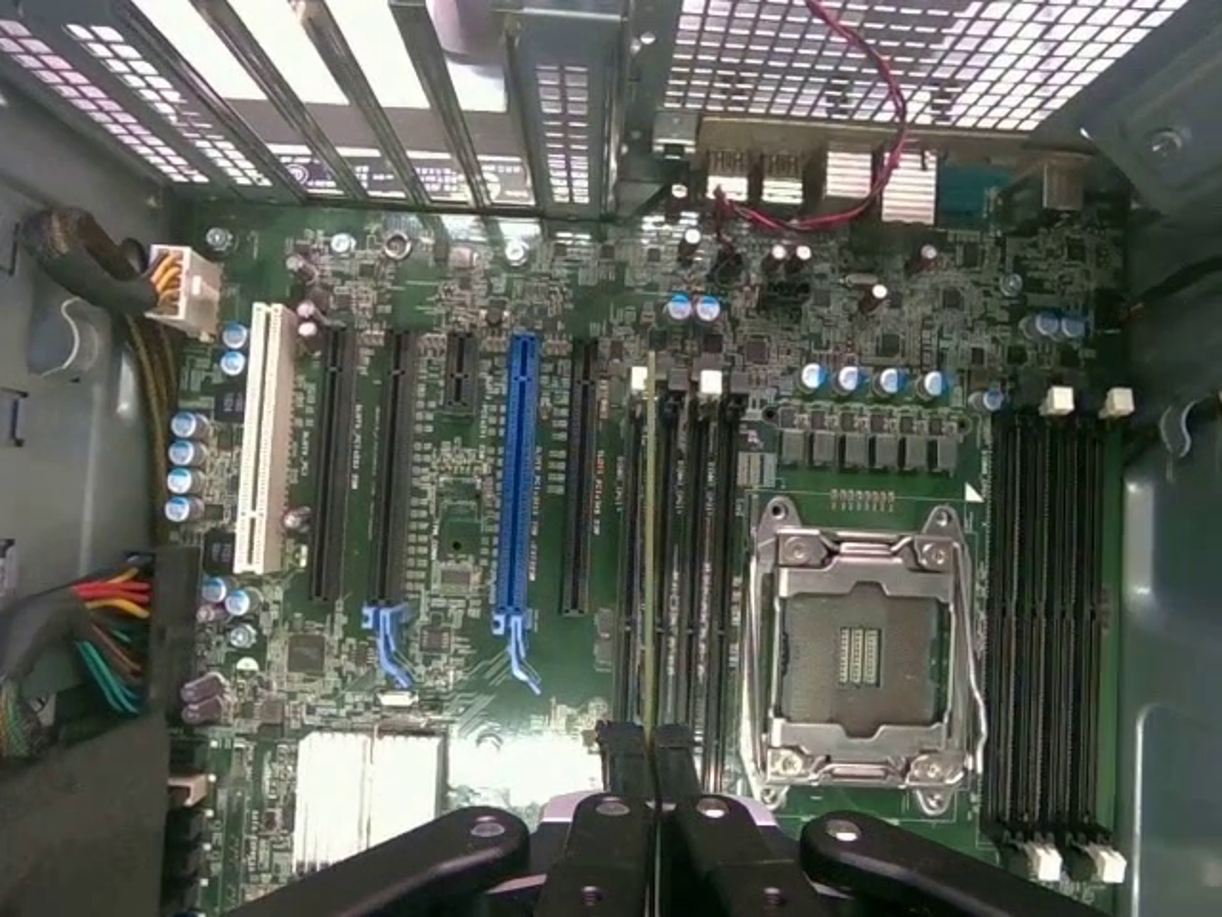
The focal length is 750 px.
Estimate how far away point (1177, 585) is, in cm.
23.9
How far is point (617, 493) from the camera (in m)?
0.254
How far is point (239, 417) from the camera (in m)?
0.250
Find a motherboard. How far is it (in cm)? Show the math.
Position in the image: (524, 486)
Edge pixels: (205, 558), (1118, 554)
Apparent size = sqrt((1118 - 205)^2 + (558 - 554)^2) = 913 px
Actual size: about 30.8 cm
Depth = focal length * actual size / apparent size = 750 * 30.8 / 913 = 25.3 cm
